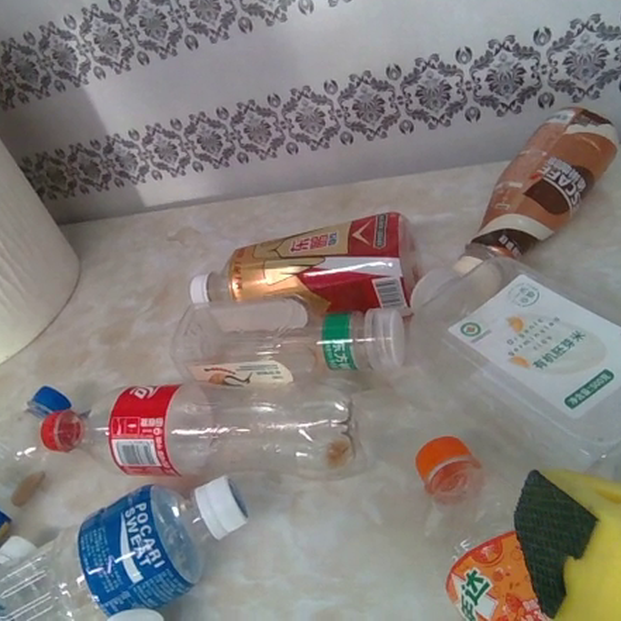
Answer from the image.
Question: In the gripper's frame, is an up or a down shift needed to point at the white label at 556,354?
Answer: To aim directly at the white label at 556,354, the end effector must shift, in its own frame, down.

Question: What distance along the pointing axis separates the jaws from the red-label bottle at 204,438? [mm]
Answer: Around 201 mm forward.

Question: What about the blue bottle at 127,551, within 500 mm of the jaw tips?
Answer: yes

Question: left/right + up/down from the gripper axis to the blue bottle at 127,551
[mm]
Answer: The in-plane displacement from the gripper axis to the blue bottle at 127,551 amounts to 64 mm left and 181 mm down.

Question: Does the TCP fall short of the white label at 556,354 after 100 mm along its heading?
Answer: yes

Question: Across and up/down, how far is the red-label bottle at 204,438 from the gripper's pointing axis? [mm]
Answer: It's 26 mm left and 161 mm down in the gripper's frame.

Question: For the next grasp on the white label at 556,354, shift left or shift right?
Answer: Right.

